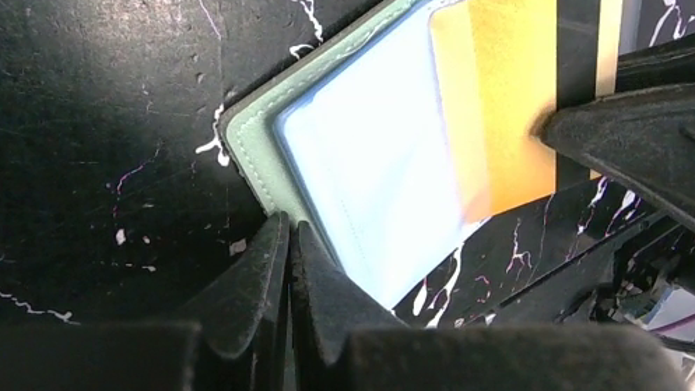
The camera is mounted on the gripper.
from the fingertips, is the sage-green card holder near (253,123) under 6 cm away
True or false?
True.
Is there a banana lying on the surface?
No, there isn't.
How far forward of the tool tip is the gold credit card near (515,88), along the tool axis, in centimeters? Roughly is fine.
4 cm.
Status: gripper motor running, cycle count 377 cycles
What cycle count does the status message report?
The status message reports 377 cycles.
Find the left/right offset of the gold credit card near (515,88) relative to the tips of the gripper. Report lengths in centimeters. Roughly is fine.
Right: 7 cm.
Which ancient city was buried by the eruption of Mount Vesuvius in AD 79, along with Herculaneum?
Pompeii
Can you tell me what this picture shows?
It shows a close-up of dark gripper fingers near a green card holder with a gold card on a black, paint-splattered surface.
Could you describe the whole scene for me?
A sage-green stitched holder with a pale blue inner section lies on a glossy black surface marked with white and purple paint splatters. A gold card with a dark stripe is at its upper right end. Dark gripper parts reach in from the bottom and the right.
